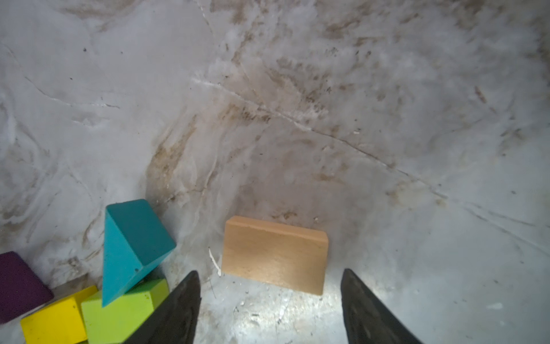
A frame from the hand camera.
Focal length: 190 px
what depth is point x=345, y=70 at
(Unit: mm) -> Approximately 112 mm.
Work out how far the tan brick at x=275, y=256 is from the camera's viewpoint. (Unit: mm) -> 108 mm.
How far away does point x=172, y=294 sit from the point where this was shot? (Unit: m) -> 0.077 m from the camera.
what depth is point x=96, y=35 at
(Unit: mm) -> Looks like 146 mm.
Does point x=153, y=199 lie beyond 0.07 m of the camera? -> yes
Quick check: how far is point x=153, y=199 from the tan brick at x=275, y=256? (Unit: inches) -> Looks like 3.8 in.
